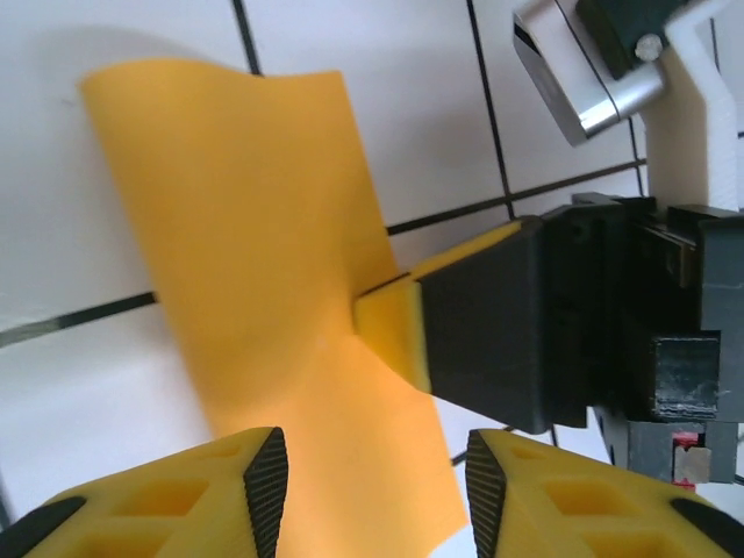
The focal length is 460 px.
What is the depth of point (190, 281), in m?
0.14
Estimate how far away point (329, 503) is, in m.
0.17
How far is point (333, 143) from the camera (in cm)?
16.3
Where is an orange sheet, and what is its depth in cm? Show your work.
Pixel: (241, 173)
Edges: (178, 339), (397, 271)
Size in pixels = sqrt((397 - 178)^2 + (339 - 271)^2) = 229 px
True size: about 8.0 cm
Distance = focal length * true size / size in pixels = 460 * 8.0 / 229 = 16.1 cm
